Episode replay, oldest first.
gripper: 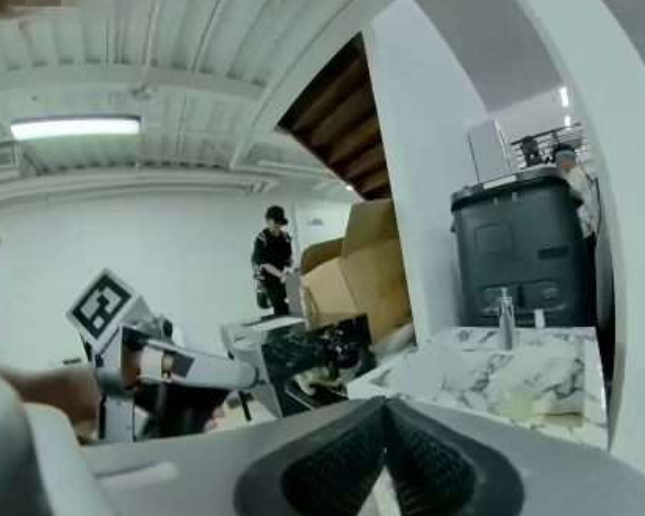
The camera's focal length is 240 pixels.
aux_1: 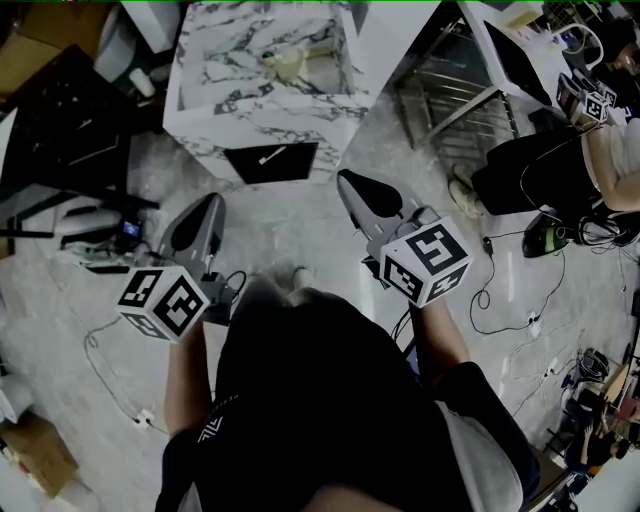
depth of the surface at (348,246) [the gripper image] around 107.6cm
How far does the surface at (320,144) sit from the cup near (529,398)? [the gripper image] around 273.0cm
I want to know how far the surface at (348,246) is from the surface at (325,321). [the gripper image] around 35.3cm
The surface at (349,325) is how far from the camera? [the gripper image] around 98.9cm
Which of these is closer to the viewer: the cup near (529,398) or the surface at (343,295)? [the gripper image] the cup near (529,398)
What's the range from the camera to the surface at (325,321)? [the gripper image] around 103.3cm
